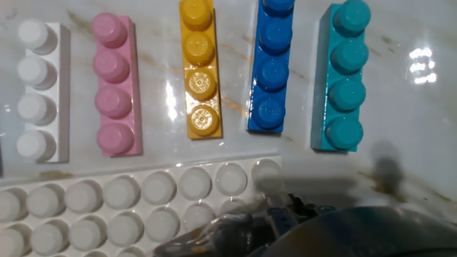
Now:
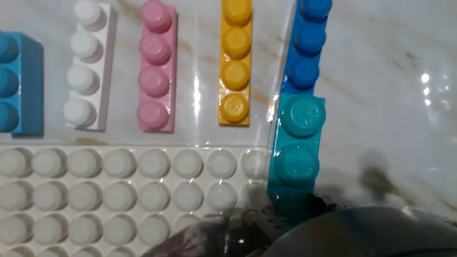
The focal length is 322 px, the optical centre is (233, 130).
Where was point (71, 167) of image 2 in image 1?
[30, 208]
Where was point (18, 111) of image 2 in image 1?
out of view
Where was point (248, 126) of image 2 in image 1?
[221, 137]
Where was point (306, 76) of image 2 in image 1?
[275, 77]
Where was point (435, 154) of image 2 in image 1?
[428, 143]
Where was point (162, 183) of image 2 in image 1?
[134, 213]
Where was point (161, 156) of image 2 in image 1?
[130, 183]
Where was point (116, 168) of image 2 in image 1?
[80, 204]
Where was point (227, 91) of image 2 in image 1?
[194, 103]
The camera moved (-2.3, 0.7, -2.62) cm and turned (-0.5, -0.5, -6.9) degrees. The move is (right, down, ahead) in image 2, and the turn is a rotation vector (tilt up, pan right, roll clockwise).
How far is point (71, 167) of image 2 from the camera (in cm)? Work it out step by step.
In image 1: (30, 208)
Lens distortion: small
Corrected for the turn = (30, 208) rotated by (0.5, 0.5, 6.9) degrees = (27, 180)
Disparity in x = 27 - 71 = -44 px
Pixels from centre = 27 - 233 = -206 px
Depth = (focal length * move right - pixels from centre * move ahead) / disparity = (322 * (-2.3) - (-206) * (-2.62)) / (-44) = (-740.6 - 539.72) / (-44) = -1280.32 / (-44) = 29.1 cm
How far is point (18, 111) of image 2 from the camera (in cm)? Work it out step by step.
In image 1: out of view, so can't triangulate
Depth by eye ~ 29.7 cm
